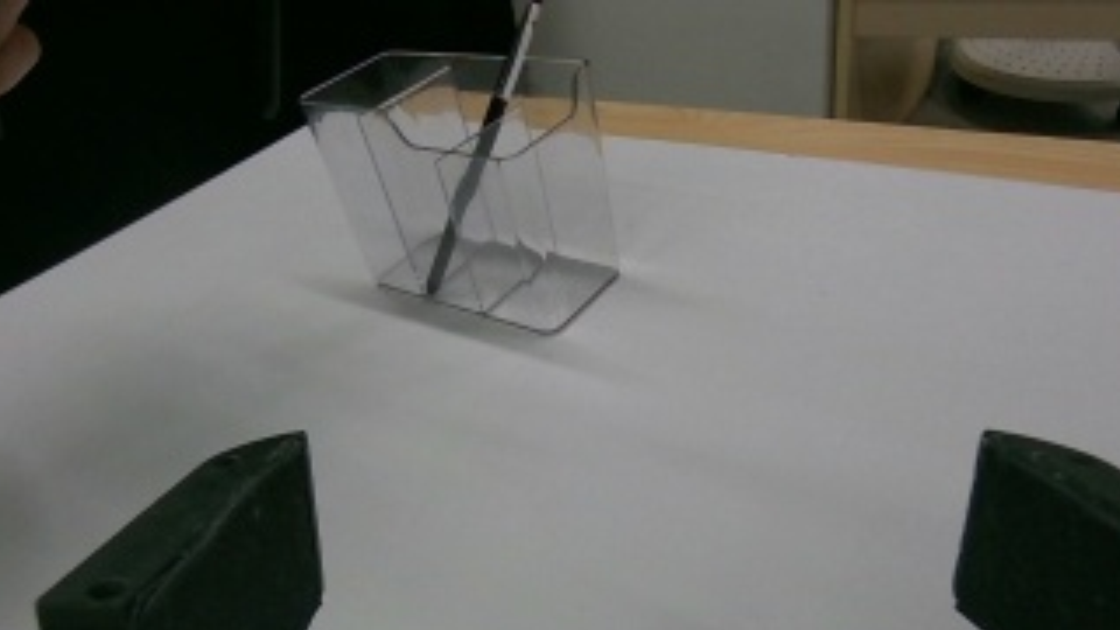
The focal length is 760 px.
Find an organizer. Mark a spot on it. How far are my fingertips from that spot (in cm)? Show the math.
Where the fingertips would meet: at (629, 463), depth ≈ 11.2 cm
Organizer: at (547, 211), depth ≈ 31.5 cm
Forward = object depth − fingertip depth = 31.5 − 11.2 = 20.3 cm
Right of the fingertips ≈ -1.8 cm
Down from the fingertips ≈ -9.2 cm
Total distance = √(forward² + right² + down²) = √(20.3² + (-1.8)² + (-9.2)²) = 22.4 cm
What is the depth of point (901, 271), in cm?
33.4
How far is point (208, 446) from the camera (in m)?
0.332
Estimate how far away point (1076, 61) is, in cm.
156.5
